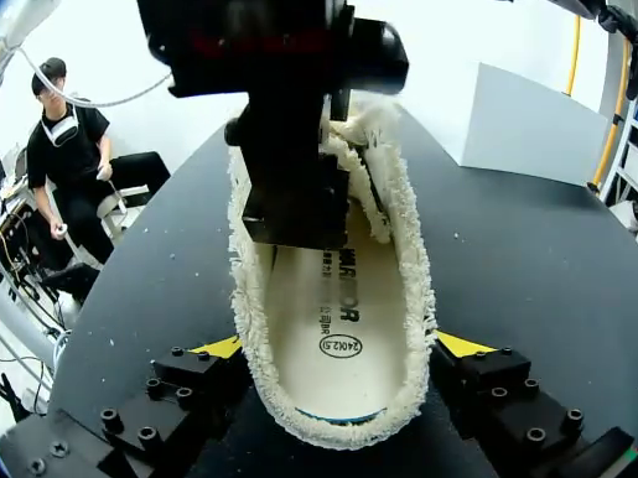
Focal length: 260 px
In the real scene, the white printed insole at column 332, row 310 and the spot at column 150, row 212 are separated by 0.243 m, point to point.
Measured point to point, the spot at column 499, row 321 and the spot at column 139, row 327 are 0.235 m apart.
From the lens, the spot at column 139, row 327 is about 0.139 m away.
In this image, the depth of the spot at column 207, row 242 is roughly 0.200 m.
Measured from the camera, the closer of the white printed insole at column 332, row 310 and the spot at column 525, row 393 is the spot at column 525, row 393.
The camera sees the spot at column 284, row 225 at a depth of 0.097 m.
